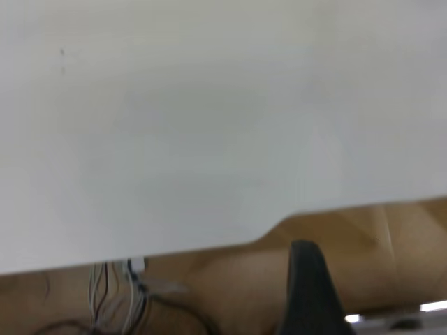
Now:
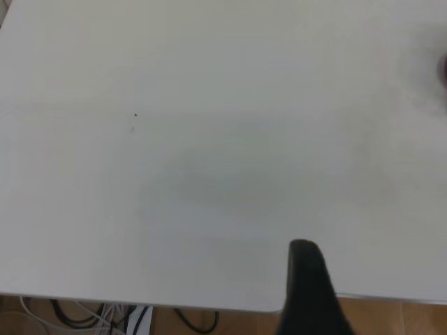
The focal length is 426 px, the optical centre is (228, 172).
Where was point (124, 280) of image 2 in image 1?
[94, 242]
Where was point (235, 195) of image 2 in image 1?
[191, 132]
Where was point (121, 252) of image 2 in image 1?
[84, 214]
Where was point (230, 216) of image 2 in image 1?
[191, 155]
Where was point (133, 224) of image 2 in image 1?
[89, 183]
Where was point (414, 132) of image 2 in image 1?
[372, 24]
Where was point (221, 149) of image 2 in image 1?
[166, 81]
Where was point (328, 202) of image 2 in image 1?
[290, 120]
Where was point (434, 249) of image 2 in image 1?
[402, 149]
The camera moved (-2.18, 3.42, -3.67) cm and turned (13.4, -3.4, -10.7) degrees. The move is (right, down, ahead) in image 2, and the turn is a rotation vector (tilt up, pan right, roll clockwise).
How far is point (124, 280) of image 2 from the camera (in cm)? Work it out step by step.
Match in image 1: (94, 242)
Lens distortion: small
Without the rotation = (94, 242) rotated by (-13.4, 3.4, 10.7) degrees = (93, 322)
Disparity in y = 322 − 280 = 42 px
Pixels from centre = 322 − 172 = 150 px
Depth = (focal length × move down − pixels from centre × move ahead) / disparity = (426 × 3.42 − 150 × (-3.67)) / 42 = (1456.92 − (-550.5)) / 42 = 2007.42 / 42 = 47.8 cm
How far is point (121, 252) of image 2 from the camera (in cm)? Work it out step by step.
Match in image 1: (84, 214)
Lens distortion: small
Without the rotation = (84, 214) rotated by (-13.4, 3.4, 10.7) degrees = (91, 290)
Disparity in y = 290 − 252 = 38 px
Pixels from centre = 290 − 172 = 118 px
Depth = (focal length × move down − pixels from centre × move ahead) / disparity = (426 × 3.42 − 118 × (-3.67)) / 38 = (1456.92 − (-433.06)) / 38 = 1889.98 / 38 = 49.7 cm
